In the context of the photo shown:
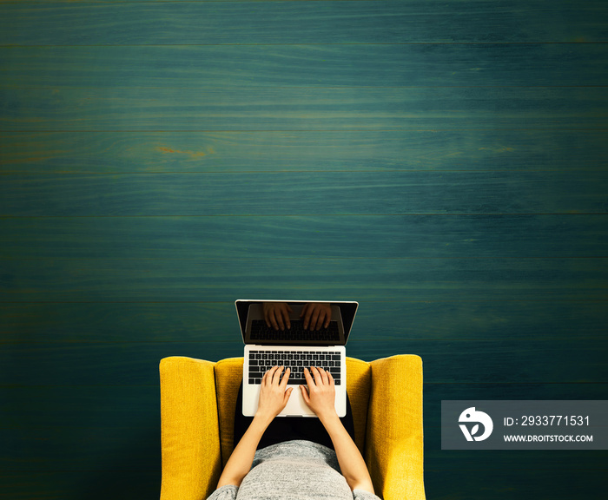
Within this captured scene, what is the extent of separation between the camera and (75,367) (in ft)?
6.22

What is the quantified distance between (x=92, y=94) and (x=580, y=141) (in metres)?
2.07

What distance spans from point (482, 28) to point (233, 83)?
1.08 meters

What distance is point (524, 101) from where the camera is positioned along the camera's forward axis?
193cm

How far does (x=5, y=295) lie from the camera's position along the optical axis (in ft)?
6.22

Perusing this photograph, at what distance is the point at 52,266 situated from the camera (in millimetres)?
1898

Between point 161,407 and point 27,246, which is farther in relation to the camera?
point 27,246

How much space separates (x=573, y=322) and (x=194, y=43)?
78.0 inches

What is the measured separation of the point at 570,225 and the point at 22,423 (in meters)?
2.43

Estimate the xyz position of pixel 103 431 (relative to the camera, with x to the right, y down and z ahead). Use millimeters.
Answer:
(-833, 757, 1899)

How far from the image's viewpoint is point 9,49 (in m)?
1.92

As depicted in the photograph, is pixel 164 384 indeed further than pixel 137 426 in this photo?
No

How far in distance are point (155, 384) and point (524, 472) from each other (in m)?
1.59

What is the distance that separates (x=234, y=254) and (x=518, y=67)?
1433 millimetres

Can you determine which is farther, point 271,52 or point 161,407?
point 271,52

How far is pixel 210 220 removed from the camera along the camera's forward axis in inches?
75.1

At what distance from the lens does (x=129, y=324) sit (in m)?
1.90

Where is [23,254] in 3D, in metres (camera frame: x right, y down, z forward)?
(-1.17, 0.02, 1.90)

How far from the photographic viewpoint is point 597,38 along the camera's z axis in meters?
1.93

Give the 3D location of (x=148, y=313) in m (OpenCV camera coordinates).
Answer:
(-0.65, 0.27, 1.91)

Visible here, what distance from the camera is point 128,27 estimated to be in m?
1.92
